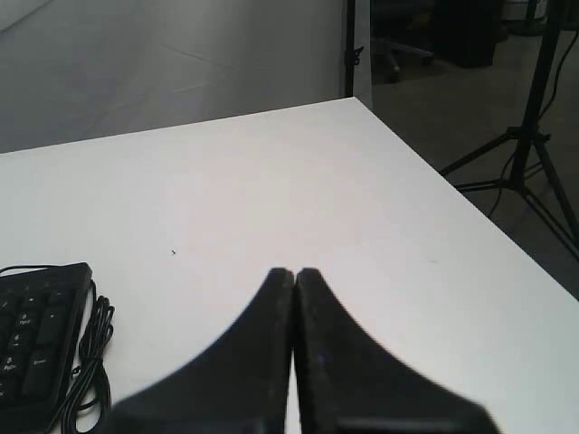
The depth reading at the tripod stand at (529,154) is 123.7 cm.
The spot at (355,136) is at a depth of 55.9 cm.
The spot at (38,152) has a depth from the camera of 58.5 cm.
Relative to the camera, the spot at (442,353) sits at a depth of 28.7 cm.
